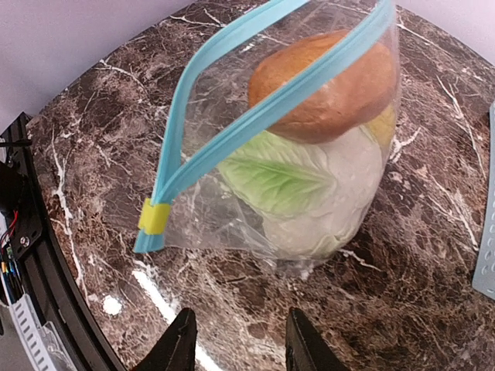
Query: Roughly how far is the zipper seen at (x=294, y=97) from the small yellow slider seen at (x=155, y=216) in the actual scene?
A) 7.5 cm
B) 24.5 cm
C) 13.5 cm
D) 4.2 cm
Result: A
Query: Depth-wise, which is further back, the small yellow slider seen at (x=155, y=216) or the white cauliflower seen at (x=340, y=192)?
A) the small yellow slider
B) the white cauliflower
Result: B
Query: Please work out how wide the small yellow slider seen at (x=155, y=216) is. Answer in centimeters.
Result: 1.2 cm
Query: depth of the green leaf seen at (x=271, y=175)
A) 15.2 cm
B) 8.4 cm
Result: A
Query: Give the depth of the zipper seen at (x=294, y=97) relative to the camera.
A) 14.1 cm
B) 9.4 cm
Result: B
